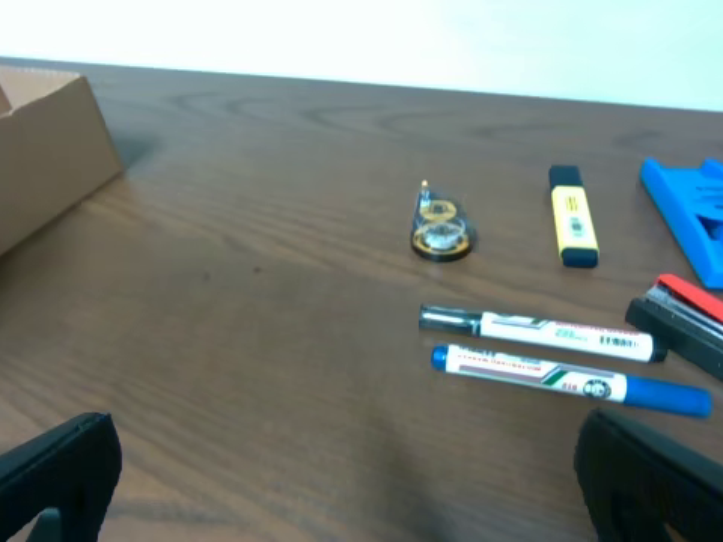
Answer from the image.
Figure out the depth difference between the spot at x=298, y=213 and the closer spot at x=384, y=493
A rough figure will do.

181mm.

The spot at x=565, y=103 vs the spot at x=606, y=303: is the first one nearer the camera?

no

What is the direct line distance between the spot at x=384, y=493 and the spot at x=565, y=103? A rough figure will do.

Somewhere around 487mm.

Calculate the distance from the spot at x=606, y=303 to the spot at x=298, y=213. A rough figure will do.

Just about 244mm.

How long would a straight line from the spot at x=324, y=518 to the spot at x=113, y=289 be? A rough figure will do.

Close to 234mm.

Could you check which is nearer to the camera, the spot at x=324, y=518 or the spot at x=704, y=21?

The spot at x=324, y=518 is closest.

